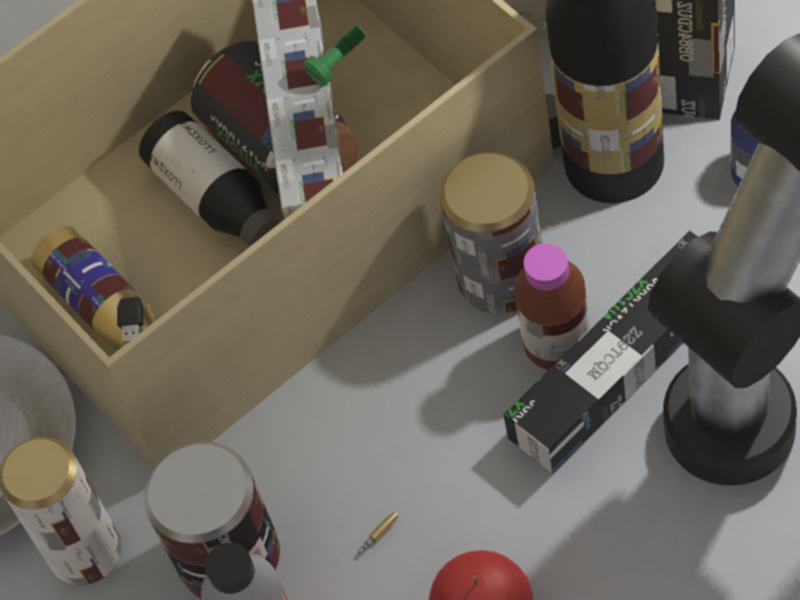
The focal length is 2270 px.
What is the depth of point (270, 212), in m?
1.694
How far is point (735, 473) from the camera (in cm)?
155.1
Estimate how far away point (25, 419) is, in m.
1.668
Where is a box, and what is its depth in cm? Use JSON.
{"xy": [297, 100], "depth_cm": 164.3}
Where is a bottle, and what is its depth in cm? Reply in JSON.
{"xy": [86, 282], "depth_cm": 167.2}
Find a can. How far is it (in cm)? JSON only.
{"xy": [206, 508], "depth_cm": 149.2}
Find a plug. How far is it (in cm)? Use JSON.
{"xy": [130, 317], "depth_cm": 164.3}
